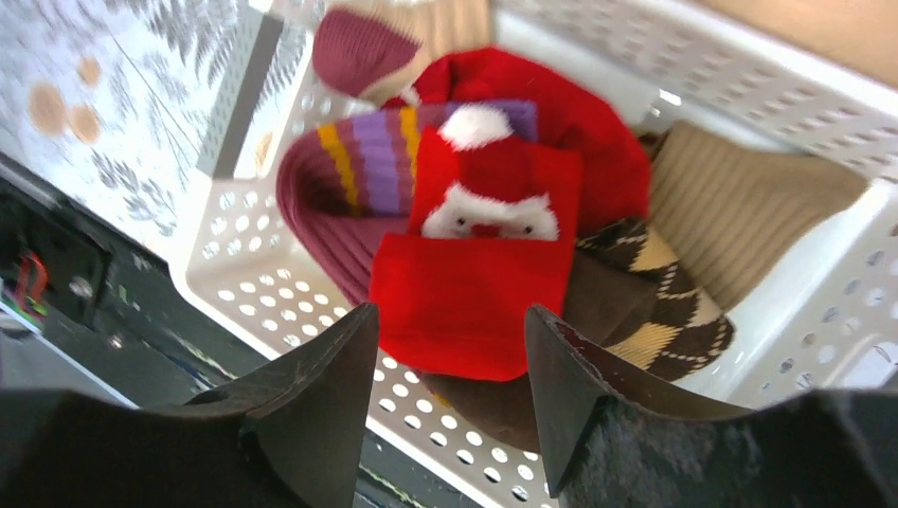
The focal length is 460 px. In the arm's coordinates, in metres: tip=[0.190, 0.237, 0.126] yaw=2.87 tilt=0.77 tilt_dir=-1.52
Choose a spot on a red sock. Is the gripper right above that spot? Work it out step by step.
Red sock: pixel (478, 74)
Spot straight below the gripper: (480, 289)
Gap right in the picture ~ -0.009 m
Gap up in the picture ~ 0.092 m
Picture right, in the arm's axes = (cos(yaw), sin(yaw)) = (cos(2.87), sin(2.87)) = (-0.963, 0.268)
Picture up, in the arm's axes = (-sin(yaw), cos(yaw)) = (-0.268, -0.963)
Move = gap right * picture right + gap up * picture up = -0.009 * (-0.963, 0.268) + 0.092 * (-0.268, -0.963) = (-0.016, -0.091) m
New position = tip + move = (0.190, 0.237) + (-0.016, -0.091) = (0.174, 0.146) m
Distance to move = sqrt((-0.016)**2 + (-0.091)**2) = 0.092 m
Lined up (within 0.02 m)? 0.092 >= 0.02, so no
